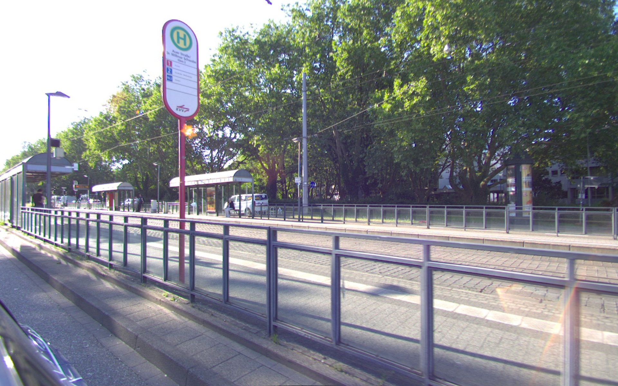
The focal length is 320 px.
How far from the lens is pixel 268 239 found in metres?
12.3

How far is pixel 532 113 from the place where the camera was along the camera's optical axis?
20540 mm

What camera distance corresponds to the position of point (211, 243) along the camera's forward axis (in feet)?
37.7

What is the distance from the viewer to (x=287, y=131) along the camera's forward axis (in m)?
30.5

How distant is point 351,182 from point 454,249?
25764mm

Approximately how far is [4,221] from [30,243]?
9025mm

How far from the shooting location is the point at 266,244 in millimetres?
11336

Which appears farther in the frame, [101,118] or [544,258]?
[101,118]

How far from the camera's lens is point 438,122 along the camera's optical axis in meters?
22.6

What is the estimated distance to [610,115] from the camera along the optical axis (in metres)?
22.1

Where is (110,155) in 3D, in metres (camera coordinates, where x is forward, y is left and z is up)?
(51.90, 31.37, 5.74)

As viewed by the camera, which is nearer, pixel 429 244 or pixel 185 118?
pixel 185 118

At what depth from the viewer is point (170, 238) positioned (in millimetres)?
12910

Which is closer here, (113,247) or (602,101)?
(113,247)

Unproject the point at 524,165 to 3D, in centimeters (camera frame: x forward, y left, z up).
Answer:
(2144, -1473, 170)

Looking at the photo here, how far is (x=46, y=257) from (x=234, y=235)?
281 inches

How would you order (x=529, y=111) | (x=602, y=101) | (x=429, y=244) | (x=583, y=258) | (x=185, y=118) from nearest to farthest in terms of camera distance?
(x=185, y=118) < (x=583, y=258) < (x=429, y=244) < (x=602, y=101) < (x=529, y=111)

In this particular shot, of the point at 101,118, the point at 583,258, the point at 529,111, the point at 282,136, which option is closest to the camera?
the point at 583,258

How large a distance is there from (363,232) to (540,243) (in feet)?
18.0

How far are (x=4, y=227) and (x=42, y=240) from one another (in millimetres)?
8967

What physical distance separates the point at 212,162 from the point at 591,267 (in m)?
37.6

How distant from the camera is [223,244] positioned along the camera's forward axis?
10.7 meters

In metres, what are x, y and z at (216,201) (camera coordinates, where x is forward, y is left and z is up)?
(23.75, 6.50, -0.71)
